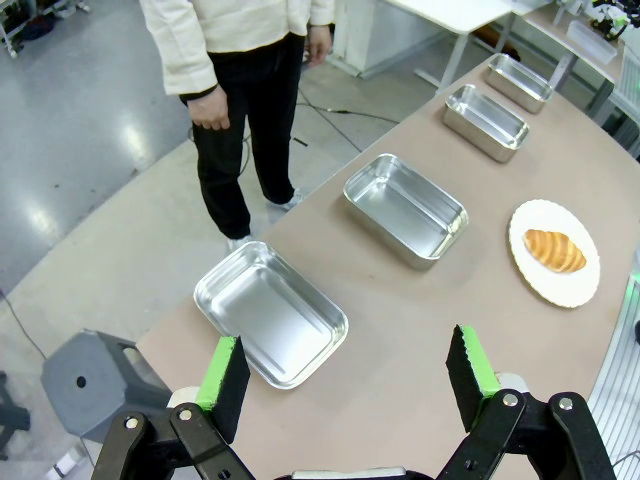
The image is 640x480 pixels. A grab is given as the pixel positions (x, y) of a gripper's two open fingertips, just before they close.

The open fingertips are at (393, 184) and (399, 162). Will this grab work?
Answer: Yes

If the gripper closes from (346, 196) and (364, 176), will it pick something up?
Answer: No

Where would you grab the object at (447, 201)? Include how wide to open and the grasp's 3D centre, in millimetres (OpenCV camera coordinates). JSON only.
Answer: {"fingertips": [[439, 237], [456, 250]], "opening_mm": 35, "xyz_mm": [206, -2, 558]}

